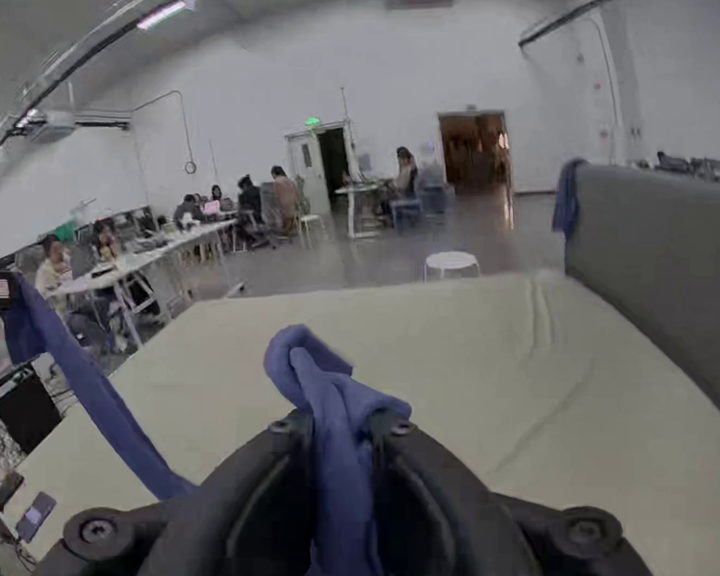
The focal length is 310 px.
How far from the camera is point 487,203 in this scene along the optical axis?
624.6cm

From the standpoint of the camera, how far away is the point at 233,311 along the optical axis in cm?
144.1

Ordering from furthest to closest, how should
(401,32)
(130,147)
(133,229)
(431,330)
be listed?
(130,147) > (401,32) > (133,229) > (431,330)

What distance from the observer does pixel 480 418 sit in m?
0.656

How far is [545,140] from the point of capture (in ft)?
19.868

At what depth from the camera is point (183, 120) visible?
6354 mm

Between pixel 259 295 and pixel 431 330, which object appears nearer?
pixel 431 330

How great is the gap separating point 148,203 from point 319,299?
863.6cm

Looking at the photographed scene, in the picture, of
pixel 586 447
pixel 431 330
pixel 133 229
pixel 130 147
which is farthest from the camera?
pixel 130 147

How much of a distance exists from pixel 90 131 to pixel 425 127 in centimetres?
1011.4

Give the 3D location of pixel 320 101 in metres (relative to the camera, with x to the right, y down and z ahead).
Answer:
(-0.856, -4.234, 6.136)

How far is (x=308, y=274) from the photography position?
3.436 m

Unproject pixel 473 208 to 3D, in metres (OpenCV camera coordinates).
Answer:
(2.337, -1.612, 5.906)

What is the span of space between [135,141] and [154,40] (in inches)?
119.14

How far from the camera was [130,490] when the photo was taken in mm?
494

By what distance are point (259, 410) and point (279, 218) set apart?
4463 mm

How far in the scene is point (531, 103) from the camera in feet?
18.817

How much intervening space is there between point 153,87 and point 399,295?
9.182m

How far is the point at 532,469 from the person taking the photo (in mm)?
495

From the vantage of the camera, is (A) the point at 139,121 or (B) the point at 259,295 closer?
(B) the point at 259,295

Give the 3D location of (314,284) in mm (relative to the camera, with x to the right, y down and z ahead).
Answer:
(-470, -35, 3139)

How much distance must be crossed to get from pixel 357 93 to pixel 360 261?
469.0cm

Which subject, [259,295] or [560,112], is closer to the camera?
[259,295]
